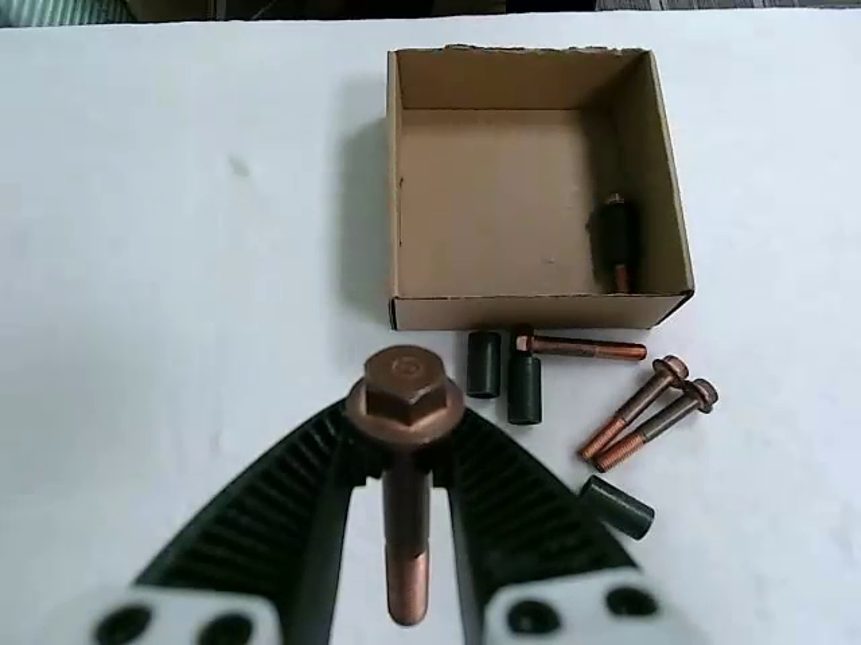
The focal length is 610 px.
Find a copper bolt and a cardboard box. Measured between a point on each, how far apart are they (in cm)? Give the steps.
Copper bolt: at (406, 538), depth: about 13.5 cm
Cardboard box: at (526, 312), depth: about 33.2 cm
Gap across the image: about 7.8 cm
Depth gap = 33.2 - 13.5 = 19.7 cm
Total distance = sqrt(gap across the image^2 + depth gap^2) = sqrt(7.8^2 + 19.7^2) = 21.2 cm
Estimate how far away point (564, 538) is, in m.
0.089
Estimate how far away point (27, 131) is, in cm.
39.8
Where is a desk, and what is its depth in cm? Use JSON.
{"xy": [162, 268], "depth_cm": 36.2}
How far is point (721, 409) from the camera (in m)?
0.334
